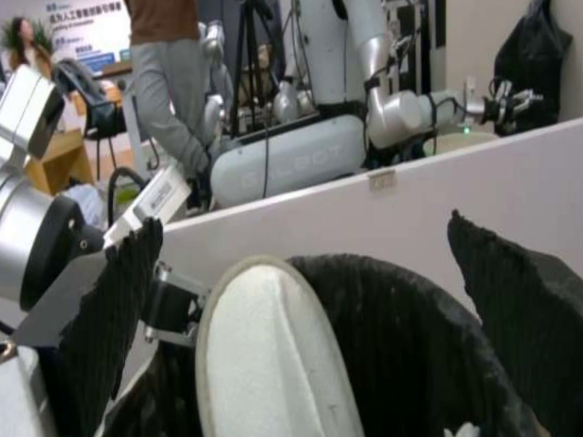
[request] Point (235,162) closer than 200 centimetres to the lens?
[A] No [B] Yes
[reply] [B] Yes
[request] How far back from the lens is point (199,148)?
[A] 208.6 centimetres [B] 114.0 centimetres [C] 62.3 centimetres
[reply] [A] 208.6 centimetres
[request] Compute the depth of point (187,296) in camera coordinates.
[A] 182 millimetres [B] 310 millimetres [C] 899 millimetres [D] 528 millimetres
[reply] [B] 310 millimetres
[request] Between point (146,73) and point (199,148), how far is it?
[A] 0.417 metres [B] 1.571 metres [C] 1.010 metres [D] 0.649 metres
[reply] [A] 0.417 metres
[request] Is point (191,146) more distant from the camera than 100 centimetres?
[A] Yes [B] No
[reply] [A] Yes
